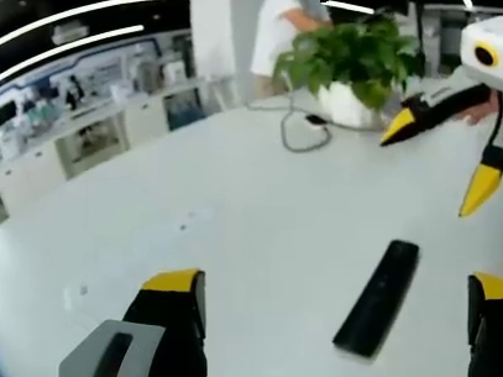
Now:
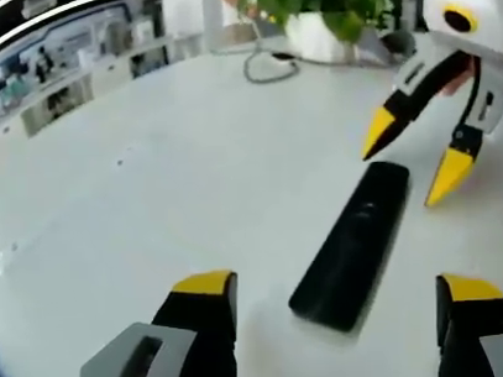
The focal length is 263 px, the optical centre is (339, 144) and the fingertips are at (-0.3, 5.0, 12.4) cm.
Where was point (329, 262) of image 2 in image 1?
[360, 311]
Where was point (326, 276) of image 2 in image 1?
[357, 320]
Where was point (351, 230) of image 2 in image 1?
[375, 292]
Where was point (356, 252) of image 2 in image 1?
[378, 304]
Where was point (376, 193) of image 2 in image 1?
[392, 268]
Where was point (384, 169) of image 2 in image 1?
[399, 249]
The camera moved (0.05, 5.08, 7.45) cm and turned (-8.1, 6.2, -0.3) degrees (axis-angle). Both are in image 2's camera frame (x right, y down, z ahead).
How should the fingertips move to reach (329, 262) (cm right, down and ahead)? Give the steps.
Same point in image 1: (360, 311)
Lens distortion: too large to triangulate
Depth by eye ≈ 14.6 cm
Right of the camera ≈ -0.6 cm
Down from the camera ≈ 7.1 cm
Offset = (right, down, depth) − fingertips = (-0.6, 7.1, 14.6) − (-0.3, 5.0, 12.4) = (-0.3, 2.1, 2.2) cm
Is that point where the fingertips would close? no
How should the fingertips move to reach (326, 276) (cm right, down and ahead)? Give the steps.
Same point in image 1: (357, 320)
Lens distortion: too large to triangulate
Depth by eye ≈ 13.8 cm
Right of the camera ≈ -0.8 cm
Down from the camera ≈ 7.6 cm
Offset = (right, down, depth) − fingertips = (-0.8, 7.6, 13.8) − (-0.3, 5.0, 12.4) = (-0.5, 2.6, 1.4) cm
Is that point where the fingertips would close? no
